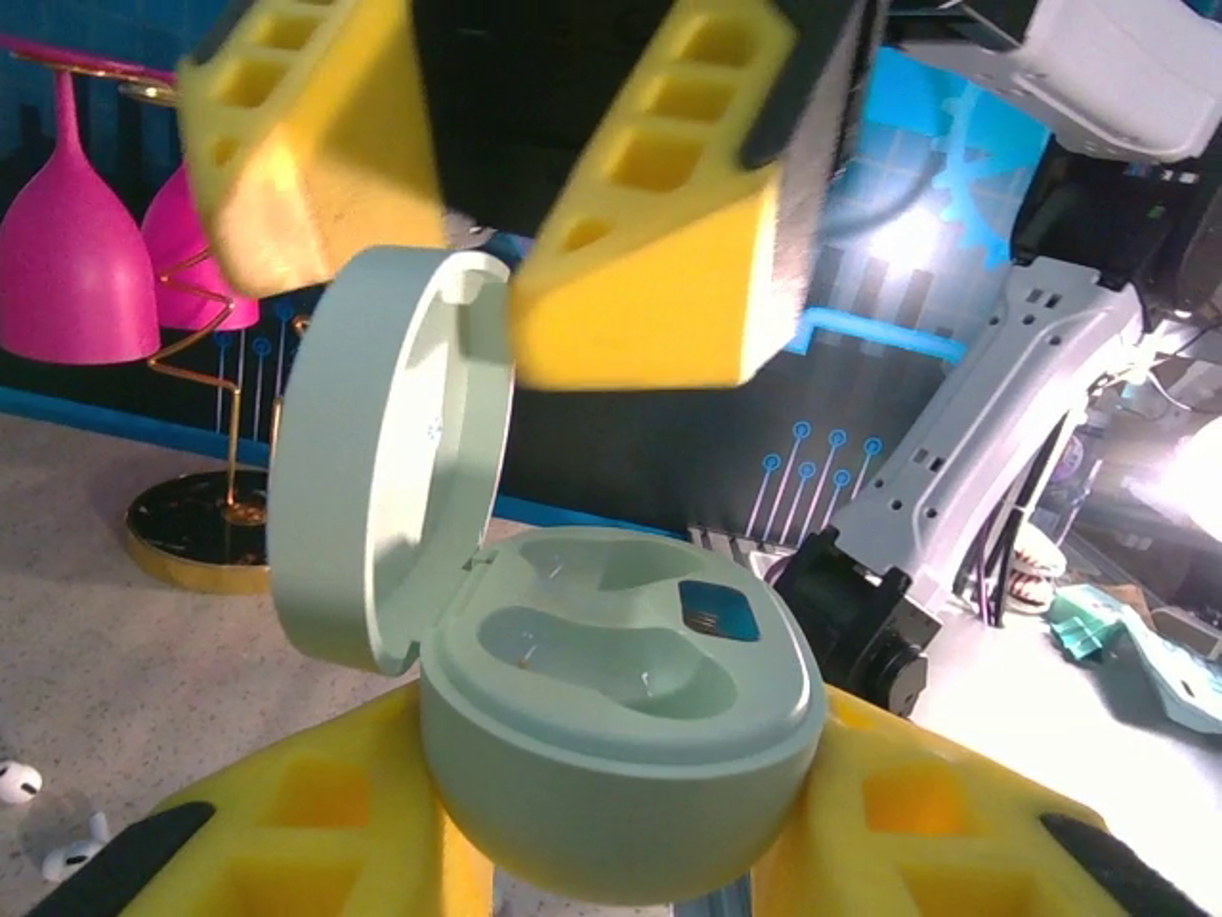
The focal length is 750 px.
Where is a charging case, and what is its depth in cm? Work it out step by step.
Pixel: (621, 669)
Endpoints: (303, 340), (743, 871)
Apparent size = sqrt((743 - 303)^2 + (871 - 340)^2) = 690 px
Physical size: about 6.7 cm
Distance = focal length * physical size / apparent size = 750 * 6.7 / 690 = 7.3 cm
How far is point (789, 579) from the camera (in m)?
0.41
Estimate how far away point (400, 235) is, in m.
0.14
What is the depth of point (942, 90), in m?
0.61
